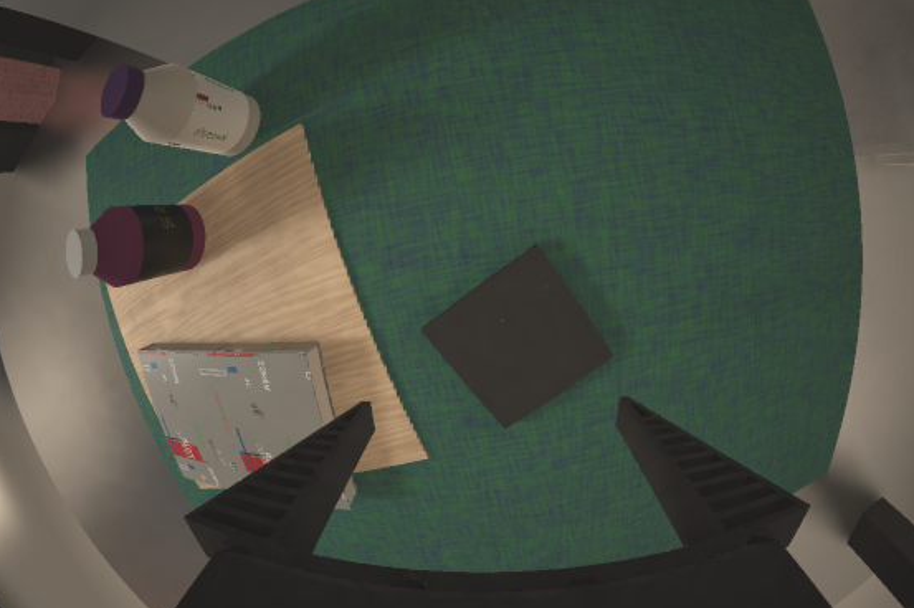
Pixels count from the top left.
How big is the gap between the gripper tips and point (x=589, y=166), in cm? Digits only.
=> 16.7
Is the separation between the tile and the tool tip below 5 centimetres?
=> no
The book is the target. How far do I shift sideways and vertically to align, in cm? Digits only. Positive means right and down.
=> -20.4, 4.7
